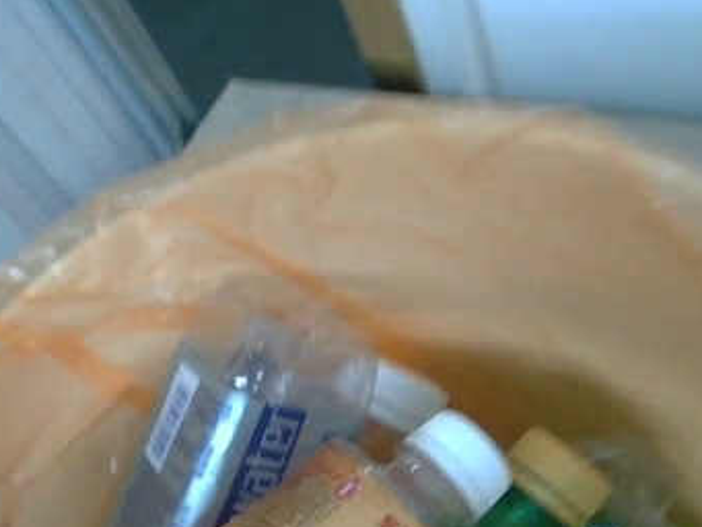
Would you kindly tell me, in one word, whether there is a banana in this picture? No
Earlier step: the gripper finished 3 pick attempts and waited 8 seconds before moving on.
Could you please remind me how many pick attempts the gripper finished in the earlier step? 3 pick attempts
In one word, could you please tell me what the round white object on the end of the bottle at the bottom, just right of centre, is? Cap
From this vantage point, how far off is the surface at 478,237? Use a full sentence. The camera is separated from the surface at 478,237 by 0.253 m.
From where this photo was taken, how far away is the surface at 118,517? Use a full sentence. The estimated depth of the surface at 118,517 from the camera is 0.257 m.
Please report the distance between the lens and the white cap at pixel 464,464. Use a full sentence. The camera is separated from the white cap at pixel 464,464 by 0.229 m.
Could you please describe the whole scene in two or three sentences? A thin, translucent orange plastic bag is spread open, with several plastic bottles lying inside it near the bottom of the picture. Pale, whitish surfaces and a dark area can be seen behind the bag.
